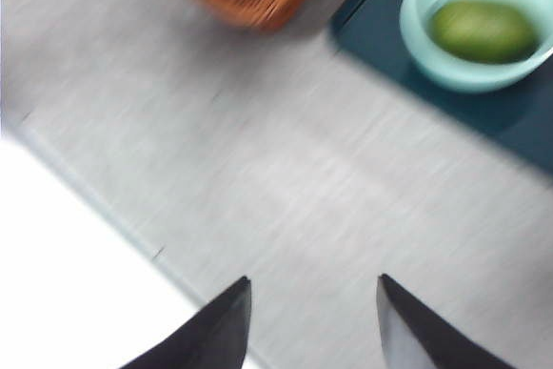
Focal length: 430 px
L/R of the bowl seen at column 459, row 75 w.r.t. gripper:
Right
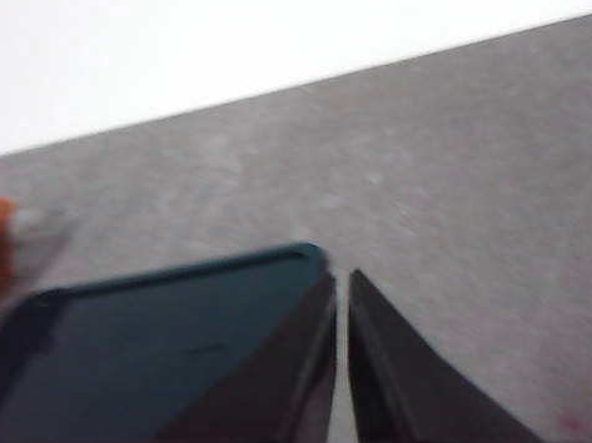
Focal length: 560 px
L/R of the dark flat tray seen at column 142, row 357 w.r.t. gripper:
Left
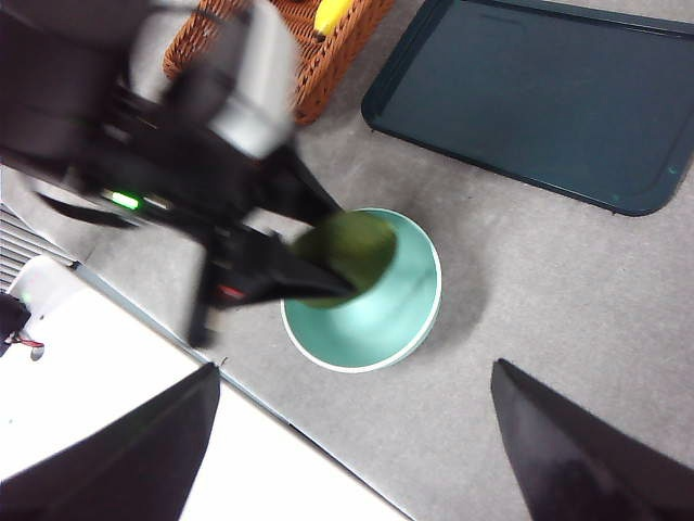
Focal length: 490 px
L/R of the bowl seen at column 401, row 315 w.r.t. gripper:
Right
